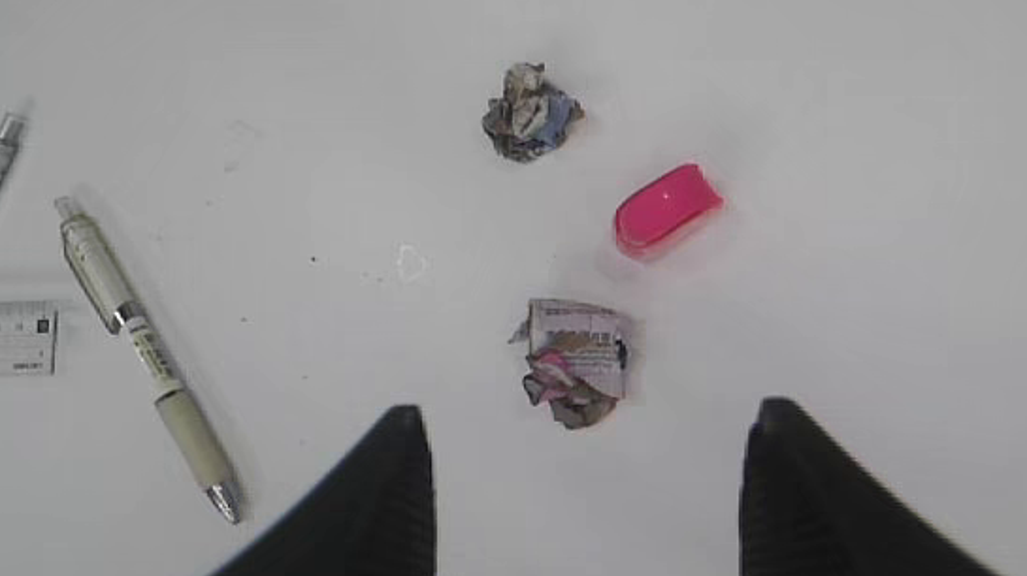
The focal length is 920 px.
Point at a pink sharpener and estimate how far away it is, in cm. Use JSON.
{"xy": [666, 208], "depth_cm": 31.2}
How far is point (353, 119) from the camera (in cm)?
37.0
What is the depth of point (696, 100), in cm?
35.2
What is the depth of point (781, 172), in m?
0.34
